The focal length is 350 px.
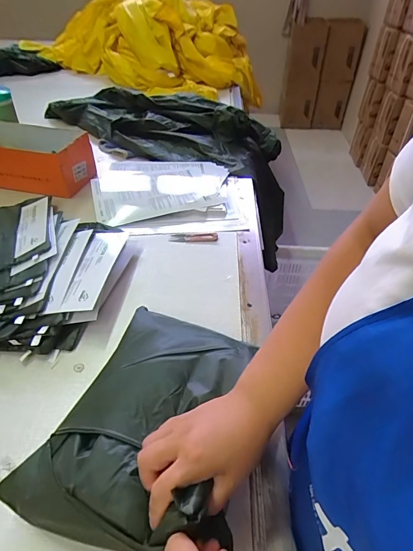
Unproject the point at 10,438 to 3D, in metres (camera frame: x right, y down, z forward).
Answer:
(-0.247, 0.205, 0.441)

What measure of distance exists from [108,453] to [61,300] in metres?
0.287

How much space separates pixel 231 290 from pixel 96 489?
39.2cm

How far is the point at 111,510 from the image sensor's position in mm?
305

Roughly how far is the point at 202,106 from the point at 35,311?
1003 mm

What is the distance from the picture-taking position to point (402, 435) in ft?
0.508

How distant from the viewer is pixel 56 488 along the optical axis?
327 mm

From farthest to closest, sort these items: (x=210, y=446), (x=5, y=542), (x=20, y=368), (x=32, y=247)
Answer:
(x=32, y=247)
(x=20, y=368)
(x=5, y=542)
(x=210, y=446)

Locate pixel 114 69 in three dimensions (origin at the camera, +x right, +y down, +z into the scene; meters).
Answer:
(-0.401, -0.900, 1.529)

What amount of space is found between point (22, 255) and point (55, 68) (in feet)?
4.660

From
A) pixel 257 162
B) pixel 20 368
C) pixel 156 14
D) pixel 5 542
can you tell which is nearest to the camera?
pixel 5 542

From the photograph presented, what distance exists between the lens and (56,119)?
48.33 inches

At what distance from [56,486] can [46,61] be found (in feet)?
6.023

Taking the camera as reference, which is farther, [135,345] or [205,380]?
[135,345]

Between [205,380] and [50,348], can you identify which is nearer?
[205,380]

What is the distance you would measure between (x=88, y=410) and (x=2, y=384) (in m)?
0.192

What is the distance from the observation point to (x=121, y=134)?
1088 millimetres

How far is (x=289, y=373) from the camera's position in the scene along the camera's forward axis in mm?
332

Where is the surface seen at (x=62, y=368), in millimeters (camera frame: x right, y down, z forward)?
(-210, 136, 511)

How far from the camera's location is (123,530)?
29.6 centimetres

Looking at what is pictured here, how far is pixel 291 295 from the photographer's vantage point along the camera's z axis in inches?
63.74

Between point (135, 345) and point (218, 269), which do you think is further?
point (218, 269)

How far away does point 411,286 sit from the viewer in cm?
17.9
